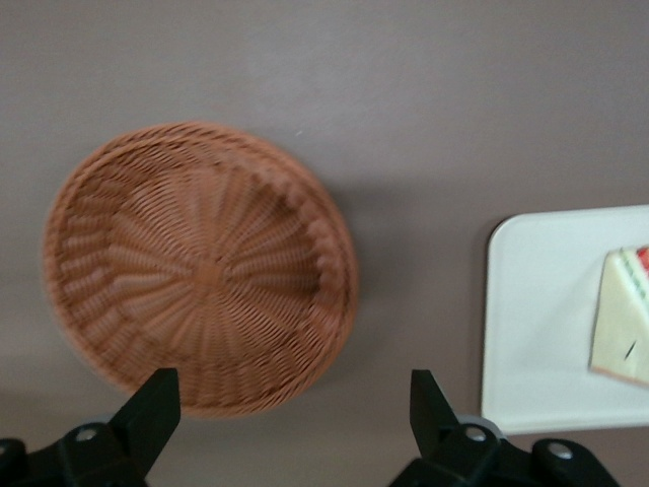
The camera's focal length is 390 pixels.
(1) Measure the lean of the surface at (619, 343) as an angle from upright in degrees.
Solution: 64
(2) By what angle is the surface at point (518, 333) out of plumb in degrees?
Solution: 90
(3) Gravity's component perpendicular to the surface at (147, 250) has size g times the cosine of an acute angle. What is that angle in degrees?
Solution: 2
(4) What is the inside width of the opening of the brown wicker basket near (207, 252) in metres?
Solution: 0.27
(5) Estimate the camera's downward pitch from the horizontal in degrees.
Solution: 75
